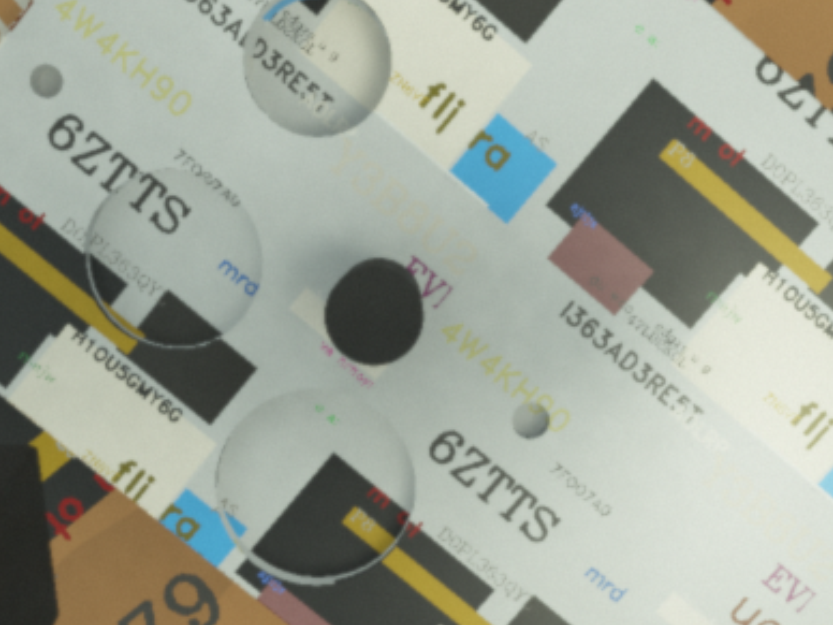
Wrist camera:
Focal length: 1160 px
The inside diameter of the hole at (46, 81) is 0.6 centimetres.
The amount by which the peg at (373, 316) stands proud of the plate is 3.0 centimetres.
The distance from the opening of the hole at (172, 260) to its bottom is 0.4 centimetres.
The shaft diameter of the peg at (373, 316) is 1.6 centimetres.
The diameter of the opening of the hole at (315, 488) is 3.7 centimetres.
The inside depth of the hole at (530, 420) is 0.4 centimetres.
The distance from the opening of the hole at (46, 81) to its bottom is 0.6 centimetres.
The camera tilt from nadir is 5°.
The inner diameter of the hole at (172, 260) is 3.3 centimetres.
